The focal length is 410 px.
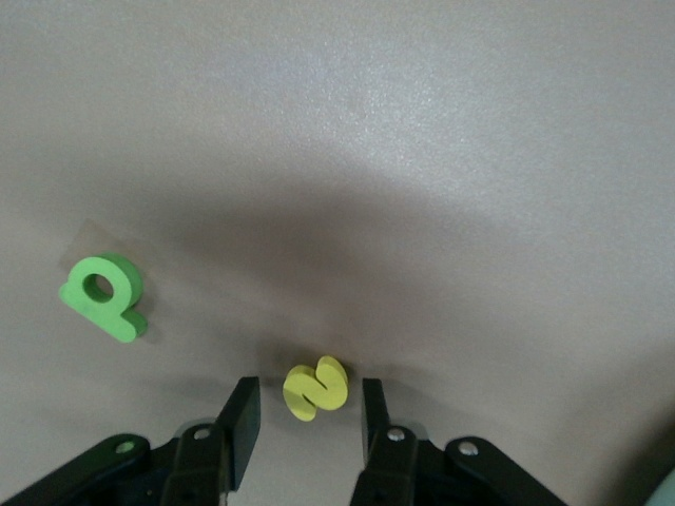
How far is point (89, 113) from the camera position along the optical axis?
0.14 m

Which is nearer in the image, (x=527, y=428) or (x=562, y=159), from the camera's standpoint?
(x=562, y=159)

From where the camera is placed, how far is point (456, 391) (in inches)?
6.40

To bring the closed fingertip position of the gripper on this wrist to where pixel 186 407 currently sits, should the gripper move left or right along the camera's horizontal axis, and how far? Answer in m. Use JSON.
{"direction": "left", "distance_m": 0.052}

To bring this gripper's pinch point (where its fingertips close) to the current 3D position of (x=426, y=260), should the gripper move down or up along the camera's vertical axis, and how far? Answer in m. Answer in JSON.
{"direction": "up", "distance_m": 0.057}

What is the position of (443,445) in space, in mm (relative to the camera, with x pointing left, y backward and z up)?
(-43, -168, -79)

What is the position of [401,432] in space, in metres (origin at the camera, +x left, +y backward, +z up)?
(-0.017, -0.115, -0.051)

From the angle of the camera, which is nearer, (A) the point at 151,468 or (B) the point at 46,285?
(A) the point at 151,468

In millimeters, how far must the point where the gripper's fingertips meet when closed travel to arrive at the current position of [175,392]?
56

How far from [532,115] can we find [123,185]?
0.15m

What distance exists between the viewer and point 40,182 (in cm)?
14.9

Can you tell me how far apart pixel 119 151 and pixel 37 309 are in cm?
7.2

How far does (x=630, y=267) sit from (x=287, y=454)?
0.15 meters

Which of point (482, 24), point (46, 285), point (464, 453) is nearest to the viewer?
point (464, 453)

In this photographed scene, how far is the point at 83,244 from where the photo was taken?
0.503 ft

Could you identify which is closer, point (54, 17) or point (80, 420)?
point (54, 17)

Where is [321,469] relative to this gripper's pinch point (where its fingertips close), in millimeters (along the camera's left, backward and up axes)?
(-3, -7, -31)

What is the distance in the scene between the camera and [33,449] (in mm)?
172

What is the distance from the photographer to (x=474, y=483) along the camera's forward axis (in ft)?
0.32

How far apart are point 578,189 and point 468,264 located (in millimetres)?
47

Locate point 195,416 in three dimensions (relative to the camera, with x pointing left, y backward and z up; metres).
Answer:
(0.060, -0.167, -0.067)

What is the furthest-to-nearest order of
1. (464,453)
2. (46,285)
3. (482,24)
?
(46,285) → (482,24) → (464,453)

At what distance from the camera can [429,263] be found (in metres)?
0.15

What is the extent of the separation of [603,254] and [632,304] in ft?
0.08

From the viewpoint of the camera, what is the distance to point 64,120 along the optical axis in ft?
0.47

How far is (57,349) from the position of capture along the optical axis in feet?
0.53

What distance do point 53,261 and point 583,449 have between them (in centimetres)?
22.4
